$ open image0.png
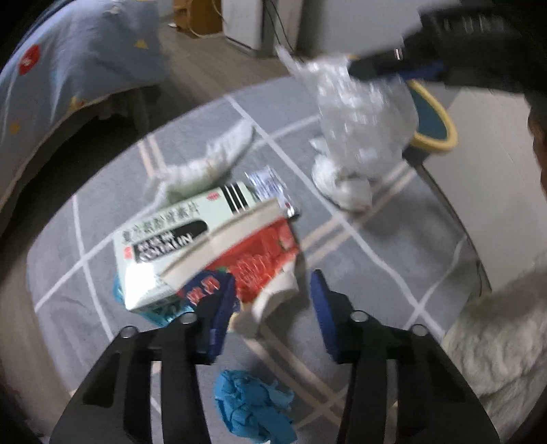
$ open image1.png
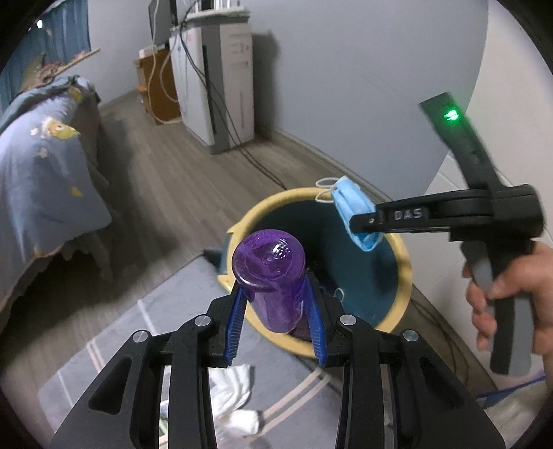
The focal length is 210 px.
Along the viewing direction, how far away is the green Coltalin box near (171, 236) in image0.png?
Approx. 14.9 cm.
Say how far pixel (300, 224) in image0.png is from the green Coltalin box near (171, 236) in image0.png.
Approx. 11.1 cm.
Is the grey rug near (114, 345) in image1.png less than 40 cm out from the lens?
Yes.
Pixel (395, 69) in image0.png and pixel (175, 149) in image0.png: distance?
Approx. 22.4 cm.
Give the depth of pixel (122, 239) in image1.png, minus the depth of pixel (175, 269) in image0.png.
46.0 cm.
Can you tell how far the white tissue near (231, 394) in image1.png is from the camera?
Approx. 18.4 cm.
